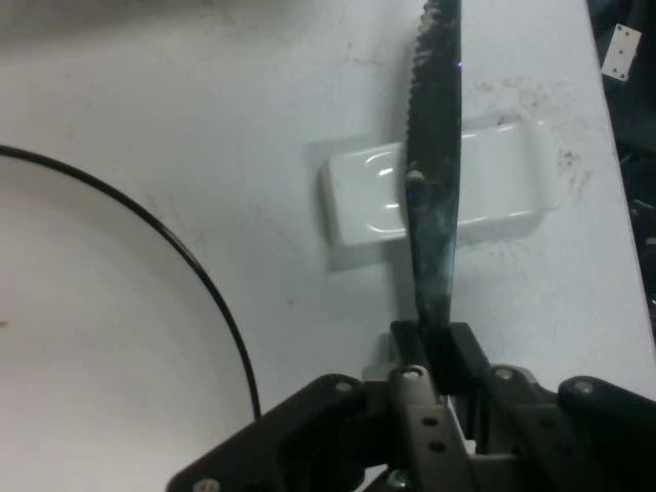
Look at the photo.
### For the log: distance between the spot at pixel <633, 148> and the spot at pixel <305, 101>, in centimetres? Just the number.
42

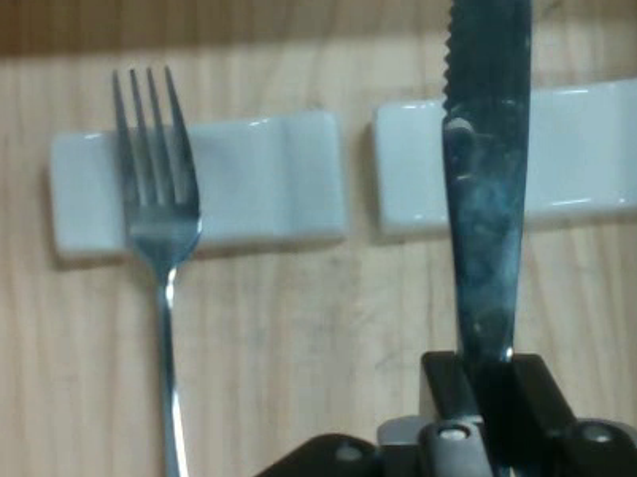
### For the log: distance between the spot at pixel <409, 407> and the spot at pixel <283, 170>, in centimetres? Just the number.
10

